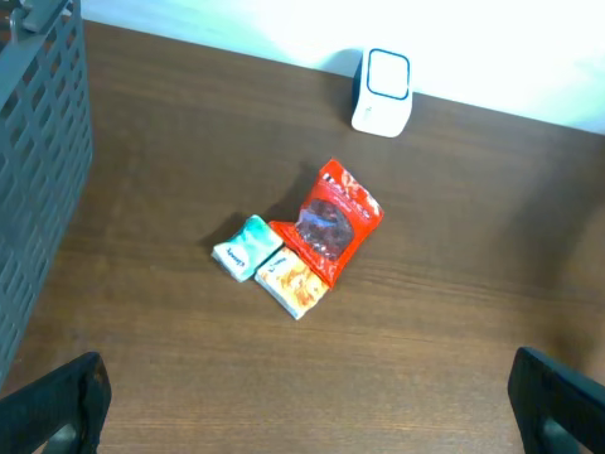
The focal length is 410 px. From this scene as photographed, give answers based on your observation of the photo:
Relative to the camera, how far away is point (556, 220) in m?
0.70

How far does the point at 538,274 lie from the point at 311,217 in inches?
14.85

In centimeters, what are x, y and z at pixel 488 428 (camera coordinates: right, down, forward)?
(22.3, 24.1, 48.1)

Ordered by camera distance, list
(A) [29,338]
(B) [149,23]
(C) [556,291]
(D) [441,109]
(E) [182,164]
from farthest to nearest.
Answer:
(D) [441,109] > (B) [149,23] > (C) [556,291] > (E) [182,164] > (A) [29,338]

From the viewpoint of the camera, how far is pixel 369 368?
485 millimetres

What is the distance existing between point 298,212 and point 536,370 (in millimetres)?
496

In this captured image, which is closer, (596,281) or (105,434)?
(105,434)

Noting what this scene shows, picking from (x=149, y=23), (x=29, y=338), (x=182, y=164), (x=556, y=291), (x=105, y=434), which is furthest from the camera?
(x=149, y=23)

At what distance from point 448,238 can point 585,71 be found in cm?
45.1

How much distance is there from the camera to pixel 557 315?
0.59 meters

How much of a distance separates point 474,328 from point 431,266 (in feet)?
0.33

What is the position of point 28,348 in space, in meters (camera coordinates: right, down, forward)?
(-0.275, 0.122, 0.413)

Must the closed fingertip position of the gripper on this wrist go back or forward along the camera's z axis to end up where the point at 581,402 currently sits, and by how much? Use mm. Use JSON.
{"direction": "back", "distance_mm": 25}

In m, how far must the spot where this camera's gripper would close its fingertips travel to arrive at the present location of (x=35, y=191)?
0.34

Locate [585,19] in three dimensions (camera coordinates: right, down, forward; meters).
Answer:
(0.468, -0.343, 0.658)

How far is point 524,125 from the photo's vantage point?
32.09 inches

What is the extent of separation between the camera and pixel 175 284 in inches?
19.01

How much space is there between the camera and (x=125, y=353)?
0.43 metres

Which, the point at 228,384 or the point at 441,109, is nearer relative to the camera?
the point at 228,384

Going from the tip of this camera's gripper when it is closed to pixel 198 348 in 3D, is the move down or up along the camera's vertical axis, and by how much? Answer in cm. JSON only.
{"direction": "down", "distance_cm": 10.0}

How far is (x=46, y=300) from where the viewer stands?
0.44 metres

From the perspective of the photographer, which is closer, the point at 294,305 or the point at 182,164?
the point at 294,305

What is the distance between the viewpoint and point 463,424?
47.6 cm

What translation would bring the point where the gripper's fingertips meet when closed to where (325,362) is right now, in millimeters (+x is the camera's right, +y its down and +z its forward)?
(26, 124, 381)

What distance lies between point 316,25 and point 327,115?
149 mm

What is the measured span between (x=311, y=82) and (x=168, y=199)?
1.133 feet

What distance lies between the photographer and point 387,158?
26.44 inches
